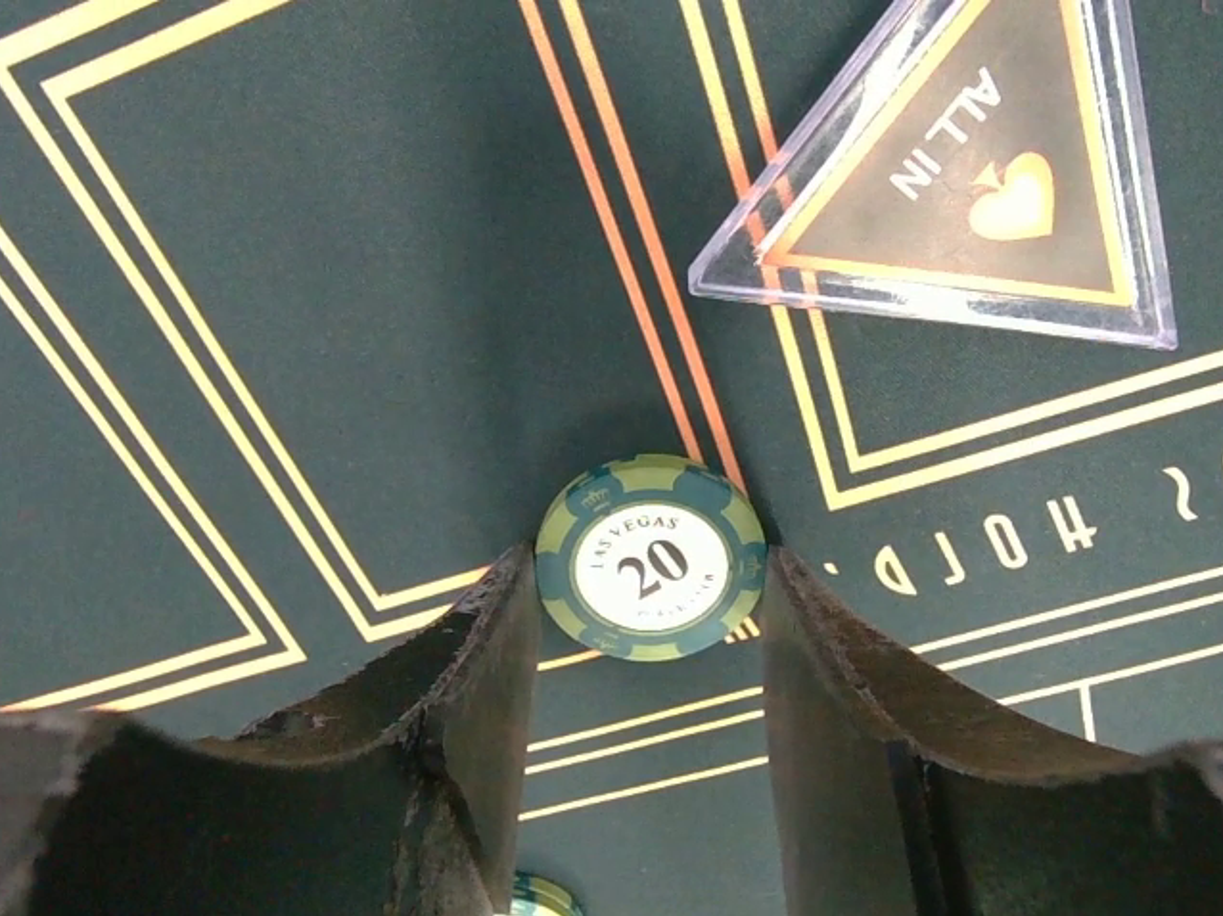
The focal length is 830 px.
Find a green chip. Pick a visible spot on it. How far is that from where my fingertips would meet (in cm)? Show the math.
Where the fingertips would meet: pixel (652, 564), depth ≈ 14.9 cm
Green chip: pixel (654, 547), depth ≈ 13.7 cm
Ahead = object depth - fingertip depth = 13.7 - 14.9 = -1.2 cm
Right of the fingertips ≈ 0.0 cm
Down from the fingertips ≈ -0.4 cm
Straight-line distance = √(ahead² + right² + down²) = √((-1.2)² + 0.0² + (-0.4)²) = 1.3 cm
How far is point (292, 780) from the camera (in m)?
0.04
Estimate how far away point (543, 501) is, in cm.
14.4
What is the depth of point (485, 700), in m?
0.08
